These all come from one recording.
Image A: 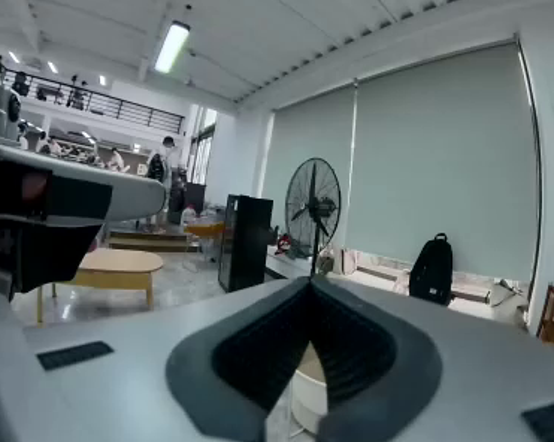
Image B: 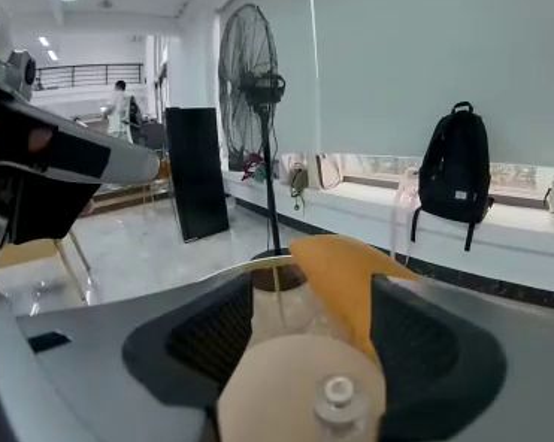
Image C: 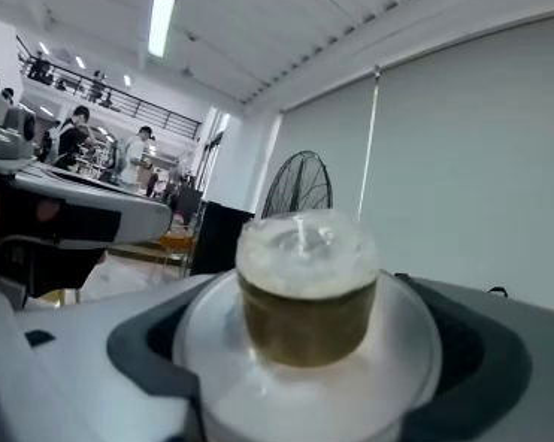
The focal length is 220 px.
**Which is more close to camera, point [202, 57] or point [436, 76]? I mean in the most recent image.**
Point [436, 76]

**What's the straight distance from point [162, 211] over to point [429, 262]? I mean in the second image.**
2.57 m

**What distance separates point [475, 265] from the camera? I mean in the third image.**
0.88 m

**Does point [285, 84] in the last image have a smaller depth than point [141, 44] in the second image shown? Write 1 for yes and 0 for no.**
1

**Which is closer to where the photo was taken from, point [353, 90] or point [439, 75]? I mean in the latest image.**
Point [439, 75]

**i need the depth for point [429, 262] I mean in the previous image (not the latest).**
0.98 m

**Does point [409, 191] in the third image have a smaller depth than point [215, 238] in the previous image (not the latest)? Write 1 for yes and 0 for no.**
1

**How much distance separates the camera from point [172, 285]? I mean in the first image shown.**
2.32 m

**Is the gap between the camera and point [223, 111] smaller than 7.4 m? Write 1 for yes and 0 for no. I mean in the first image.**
1

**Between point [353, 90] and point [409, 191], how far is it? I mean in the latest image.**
1.19 m

